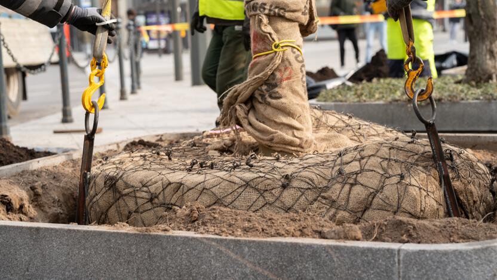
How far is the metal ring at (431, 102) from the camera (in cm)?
625.4
